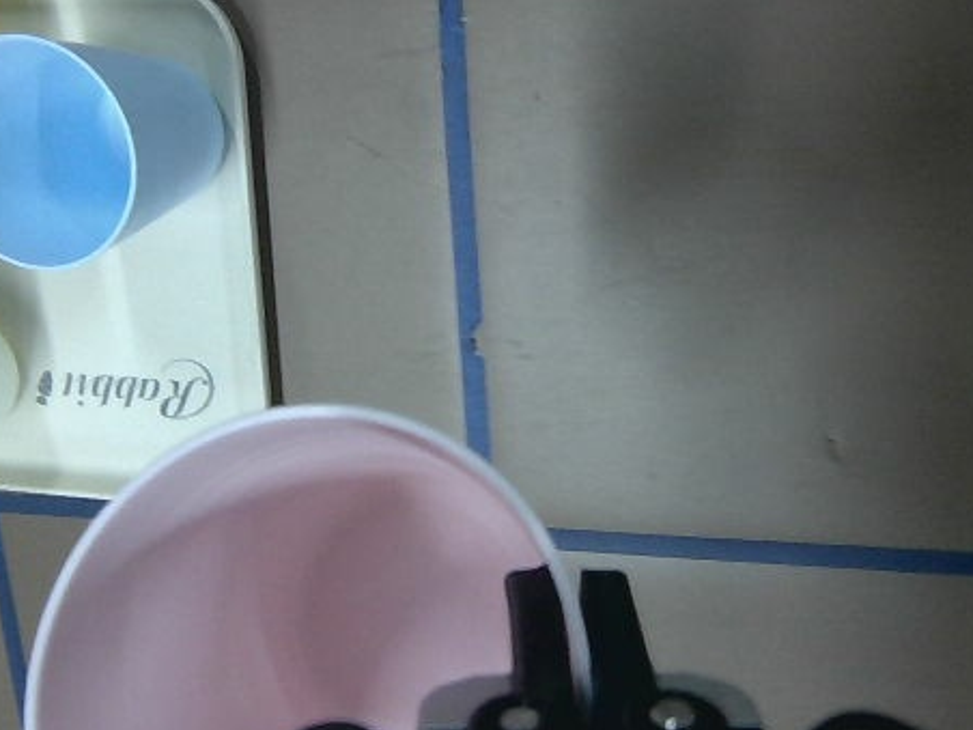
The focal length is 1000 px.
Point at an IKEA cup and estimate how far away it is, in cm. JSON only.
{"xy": [65, 145], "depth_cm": 38.8}
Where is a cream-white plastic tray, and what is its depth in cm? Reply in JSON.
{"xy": [136, 343], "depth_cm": 43.0}
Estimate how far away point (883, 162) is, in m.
0.355
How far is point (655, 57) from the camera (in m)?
0.362
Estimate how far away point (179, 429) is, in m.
0.435
